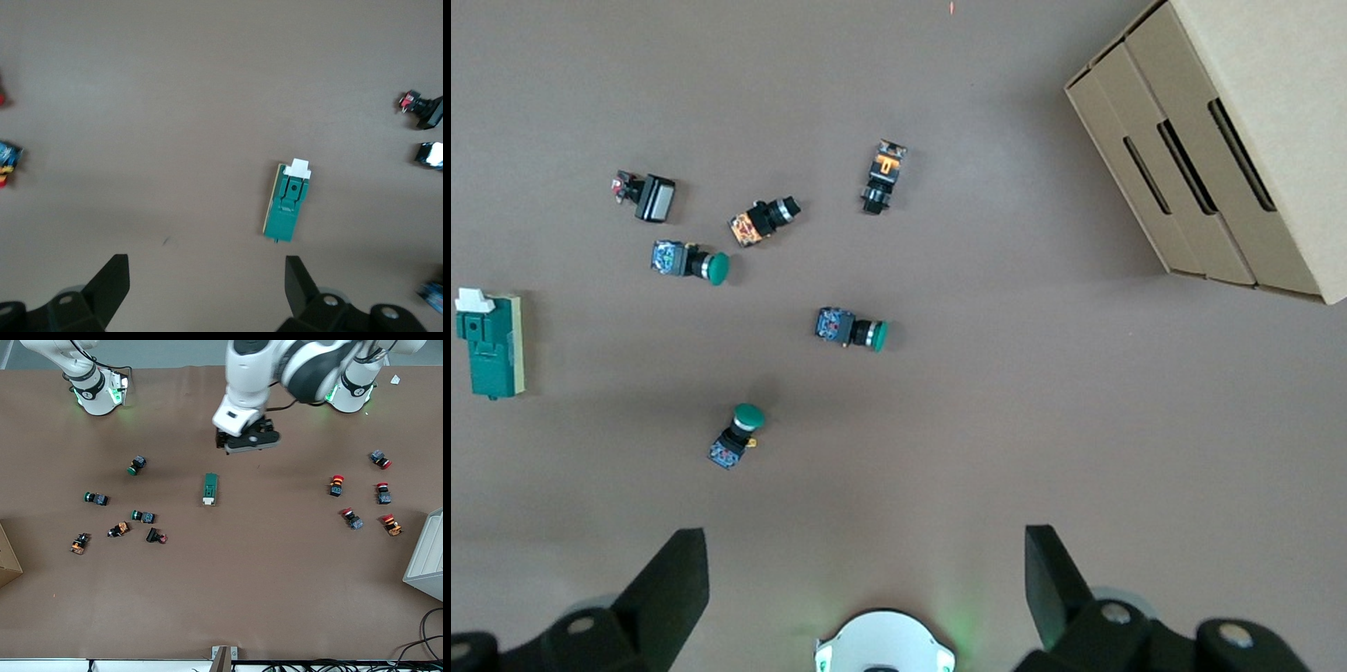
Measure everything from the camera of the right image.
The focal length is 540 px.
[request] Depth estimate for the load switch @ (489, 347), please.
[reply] 0.620 meters.
